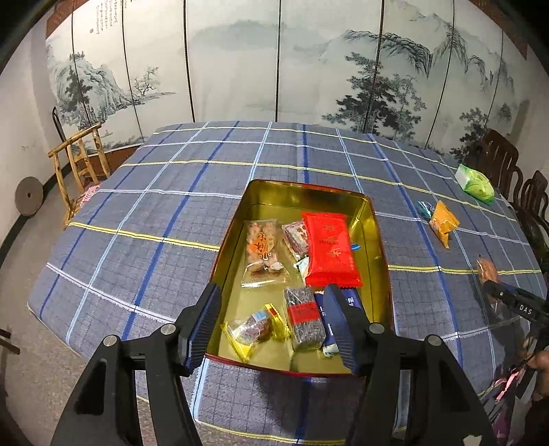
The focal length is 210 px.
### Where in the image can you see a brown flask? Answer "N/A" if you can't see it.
N/A

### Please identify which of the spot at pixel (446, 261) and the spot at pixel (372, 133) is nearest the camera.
spot at pixel (446, 261)

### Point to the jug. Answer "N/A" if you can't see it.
N/A

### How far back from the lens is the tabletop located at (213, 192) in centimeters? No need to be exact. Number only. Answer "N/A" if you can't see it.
35

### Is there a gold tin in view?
yes

